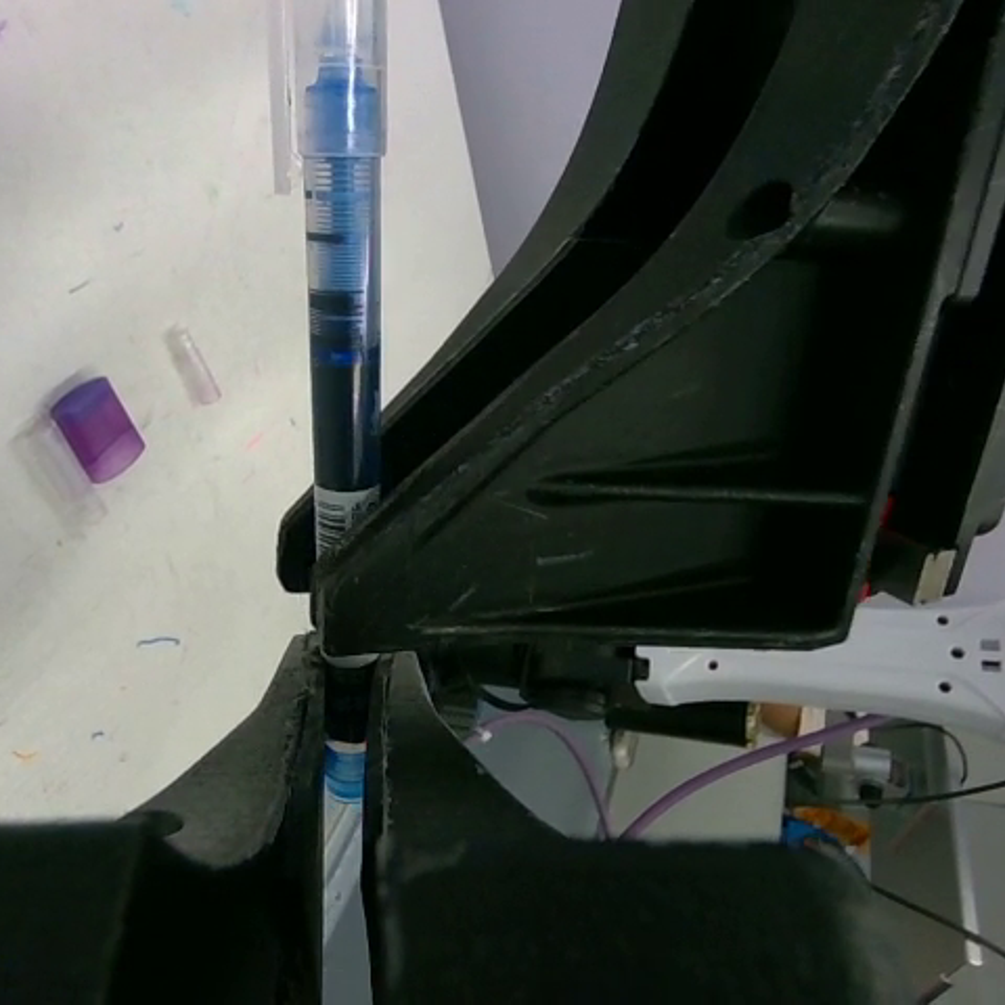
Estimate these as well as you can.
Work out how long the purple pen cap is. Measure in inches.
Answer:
~1.4 inches
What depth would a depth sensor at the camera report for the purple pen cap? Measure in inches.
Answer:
~11.5 inches
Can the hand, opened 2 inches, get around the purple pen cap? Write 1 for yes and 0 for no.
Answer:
1
